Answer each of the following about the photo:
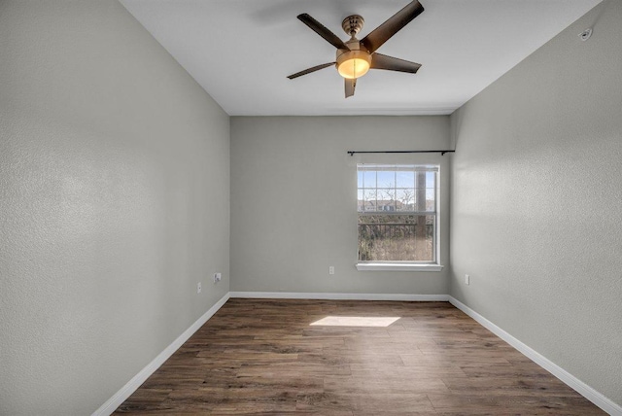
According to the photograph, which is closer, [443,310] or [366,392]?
[366,392]

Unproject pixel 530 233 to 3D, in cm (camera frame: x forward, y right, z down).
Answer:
(266, 195, 23)

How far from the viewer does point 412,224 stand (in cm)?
435

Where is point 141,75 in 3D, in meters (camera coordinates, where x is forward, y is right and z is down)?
(2.23, -1.26, -0.99)

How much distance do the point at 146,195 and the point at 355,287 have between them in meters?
3.02

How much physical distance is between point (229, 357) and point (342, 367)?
3.26 ft

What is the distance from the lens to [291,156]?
432 centimetres

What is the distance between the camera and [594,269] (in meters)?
2.05

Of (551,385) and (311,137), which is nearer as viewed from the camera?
(551,385)

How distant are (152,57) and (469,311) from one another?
4.25 meters

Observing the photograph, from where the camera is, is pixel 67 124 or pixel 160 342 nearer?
pixel 67 124

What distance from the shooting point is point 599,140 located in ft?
6.60

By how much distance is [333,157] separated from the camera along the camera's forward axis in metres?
4.30

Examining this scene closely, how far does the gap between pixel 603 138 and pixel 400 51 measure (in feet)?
5.18

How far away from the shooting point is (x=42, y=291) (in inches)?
56.6

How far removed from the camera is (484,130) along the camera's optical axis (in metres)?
3.41

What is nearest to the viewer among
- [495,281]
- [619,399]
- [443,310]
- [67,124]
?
[67,124]

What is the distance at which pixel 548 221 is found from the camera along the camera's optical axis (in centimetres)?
245

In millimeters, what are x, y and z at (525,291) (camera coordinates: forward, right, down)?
(2719, 1952, 757)

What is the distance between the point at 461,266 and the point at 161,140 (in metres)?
3.78

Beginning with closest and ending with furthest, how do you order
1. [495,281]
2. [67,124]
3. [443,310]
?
1. [67,124]
2. [495,281]
3. [443,310]

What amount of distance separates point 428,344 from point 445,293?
1.58 metres

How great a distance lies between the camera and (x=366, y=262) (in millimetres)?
4348
